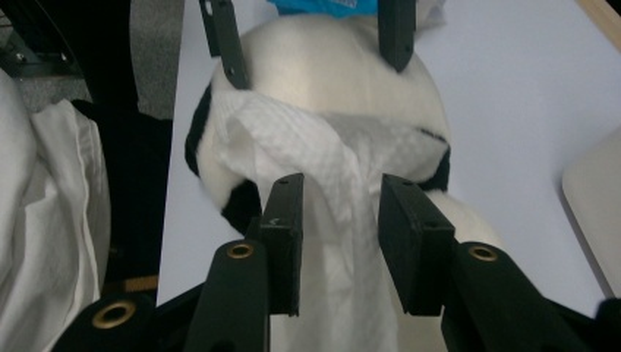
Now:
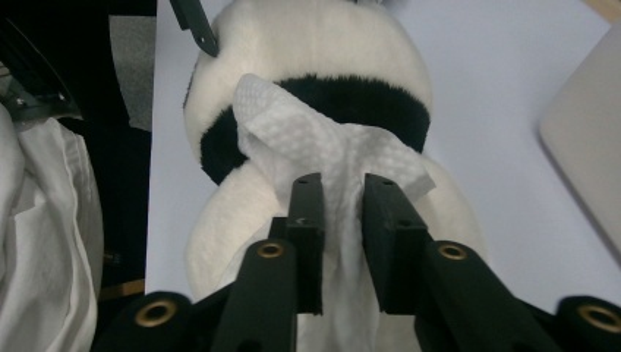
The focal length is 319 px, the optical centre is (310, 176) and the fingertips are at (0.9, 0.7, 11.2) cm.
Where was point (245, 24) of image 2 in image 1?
[287, 64]
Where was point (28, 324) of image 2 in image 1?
[31, 319]
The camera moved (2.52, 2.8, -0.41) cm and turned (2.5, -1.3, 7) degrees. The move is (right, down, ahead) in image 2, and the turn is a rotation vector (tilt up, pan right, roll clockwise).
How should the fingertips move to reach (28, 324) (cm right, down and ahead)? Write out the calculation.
Match in image 1: (31, 319)
Lens distortion: small
Without the rotation = (31, 319) rotated by (-2.5, 1.3, -7) degrees = (58, 366)
Shift in y = 366 - 324 = 42 px
Pixels from centre = 366 - 176 = 190 px
Depth = (focal length · move down - pixels from centre · move ahead) / shift = (319 · 2.8 - 190 · (-0.41)) / 42 = (893.2 - (-77.9)) / 42 = 971.1 / 42 = 23.1 cm
Right of the camera ≈ -20.6 cm
Down from the camera ≈ 10.8 cm
Offset = (right, down, depth) - fingertips = (-20.6, 10.8, 23.1) - (0.9, 0.7, 11.2) = (-21.5, 10.1, 11.9) cm
Would the fingertips close on that exact spot? no
